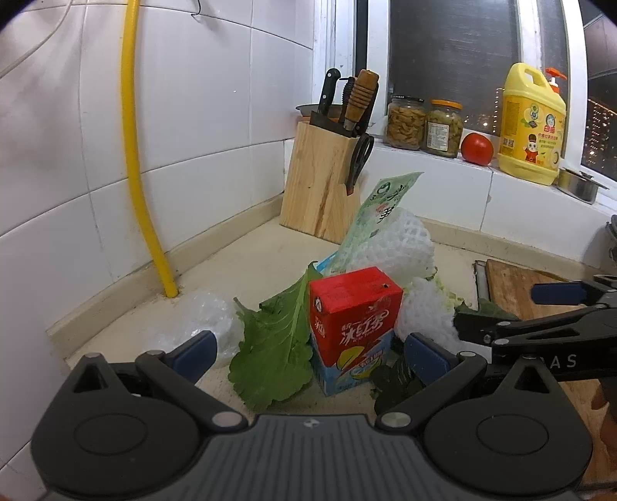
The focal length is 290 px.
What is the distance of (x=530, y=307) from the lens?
1.068 ft

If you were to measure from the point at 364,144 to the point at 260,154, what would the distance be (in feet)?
0.73

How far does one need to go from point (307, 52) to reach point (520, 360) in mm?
751

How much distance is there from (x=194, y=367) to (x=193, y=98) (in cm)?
40.2

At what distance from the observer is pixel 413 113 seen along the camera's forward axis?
49.5 centimetres

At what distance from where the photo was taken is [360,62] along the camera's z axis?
59.1 cm

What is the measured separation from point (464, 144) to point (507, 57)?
285 mm

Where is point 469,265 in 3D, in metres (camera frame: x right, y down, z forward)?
(0.291, 0.001, 0.473)

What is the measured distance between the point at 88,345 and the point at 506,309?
1.802 feet

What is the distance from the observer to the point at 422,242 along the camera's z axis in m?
0.24

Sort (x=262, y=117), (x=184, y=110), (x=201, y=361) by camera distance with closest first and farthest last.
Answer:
(x=201, y=361) → (x=184, y=110) → (x=262, y=117)

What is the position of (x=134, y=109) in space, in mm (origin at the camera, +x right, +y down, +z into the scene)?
(-215, -189, 265)

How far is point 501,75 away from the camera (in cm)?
43.8

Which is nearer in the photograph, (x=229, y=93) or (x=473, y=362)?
(x=473, y=362)

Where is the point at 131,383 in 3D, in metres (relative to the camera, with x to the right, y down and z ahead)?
(-0.062, 0.041, 0.080)

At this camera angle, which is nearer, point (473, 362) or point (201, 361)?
point (473, 362)

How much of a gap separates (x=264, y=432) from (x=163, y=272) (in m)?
0.36

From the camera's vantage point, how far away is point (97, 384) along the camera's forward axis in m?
0.07

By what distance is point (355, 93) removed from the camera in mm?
377

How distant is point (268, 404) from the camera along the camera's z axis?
23.4cm

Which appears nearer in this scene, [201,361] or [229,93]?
[201,361]

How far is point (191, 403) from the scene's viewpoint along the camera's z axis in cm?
6.4

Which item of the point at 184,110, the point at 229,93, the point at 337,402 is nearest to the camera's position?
the point at 337,402
